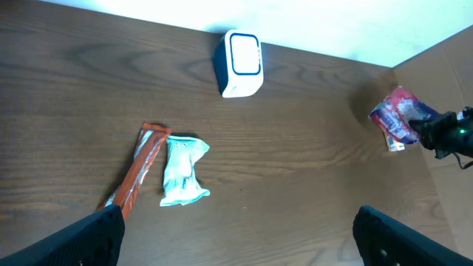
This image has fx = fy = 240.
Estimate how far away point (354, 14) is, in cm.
59.7
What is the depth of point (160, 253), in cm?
38.5
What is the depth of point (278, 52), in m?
0.667
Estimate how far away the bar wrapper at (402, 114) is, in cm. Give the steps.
True size ~ 11.5 cm
Opposite edges: (388, 134), (416, 98)
Apparent size = sqrt((416 - 388)**2 + (134 - 98)**2) = 46 px
Distance from the camera = focal length * true size / apparent size = 240 * 11.5 / 46 = 60.0 cm
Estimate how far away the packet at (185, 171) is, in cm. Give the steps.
True size ~ 11.7 cm
Opposite edges: (184, 204), (188, 137)
Apparent size = sqrt((188 - 184)**2 + (204 - 137)**2) = 67 px
Distance from the camera = focal length * true size / apparent size = 240 * 11.7 / 67 = 41.9 cm
